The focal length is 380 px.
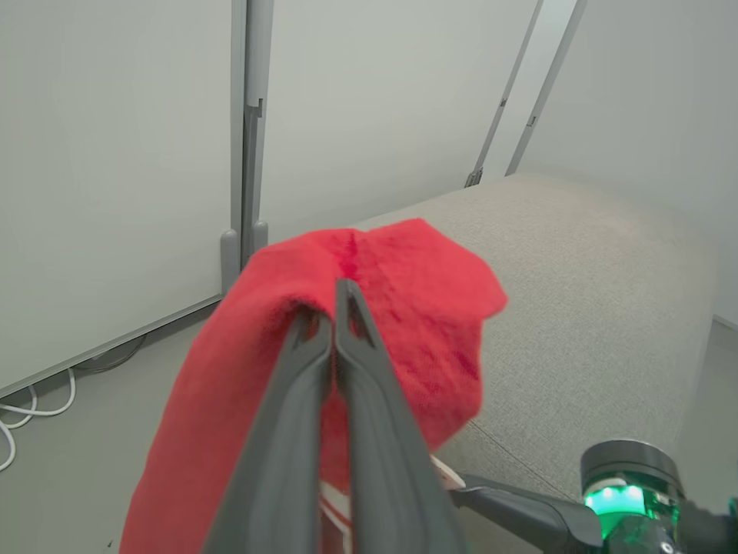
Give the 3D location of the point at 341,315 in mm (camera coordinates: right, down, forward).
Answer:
(-6, 9, 85)

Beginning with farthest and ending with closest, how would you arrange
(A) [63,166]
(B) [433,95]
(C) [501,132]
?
1. (C) [501,132]
2. (B) [433,95]
3. (A) [63,166]

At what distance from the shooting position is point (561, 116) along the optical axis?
1.237m

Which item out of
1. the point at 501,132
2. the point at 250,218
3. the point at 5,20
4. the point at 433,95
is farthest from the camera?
the point at 501,132

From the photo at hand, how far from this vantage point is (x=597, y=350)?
1.568 feet

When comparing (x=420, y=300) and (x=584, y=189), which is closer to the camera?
(x=420, y=300)

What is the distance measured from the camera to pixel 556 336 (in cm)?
48.0

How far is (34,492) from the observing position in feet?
1.696

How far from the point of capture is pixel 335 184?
92.9cm

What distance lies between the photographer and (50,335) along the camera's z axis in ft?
1.880

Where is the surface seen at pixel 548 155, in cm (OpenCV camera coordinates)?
(61.4, -41.6, 130.9)

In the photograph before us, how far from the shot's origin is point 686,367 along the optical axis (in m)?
0.509

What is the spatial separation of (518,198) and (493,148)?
672 millimetres

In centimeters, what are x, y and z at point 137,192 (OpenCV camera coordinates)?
(-37.0, -13.5, 56.9)

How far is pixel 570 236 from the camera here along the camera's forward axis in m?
0.714

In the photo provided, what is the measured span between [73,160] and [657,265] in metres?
0.971

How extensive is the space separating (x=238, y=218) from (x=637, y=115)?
1154mm

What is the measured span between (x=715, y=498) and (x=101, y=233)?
1.172 m

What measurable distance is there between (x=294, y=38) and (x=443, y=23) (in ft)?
1.508

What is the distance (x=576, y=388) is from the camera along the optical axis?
1.391 feet

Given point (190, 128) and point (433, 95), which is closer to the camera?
point (190, 128)

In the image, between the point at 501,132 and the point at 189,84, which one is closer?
the point at 189,84

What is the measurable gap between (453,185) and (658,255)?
79.9cm
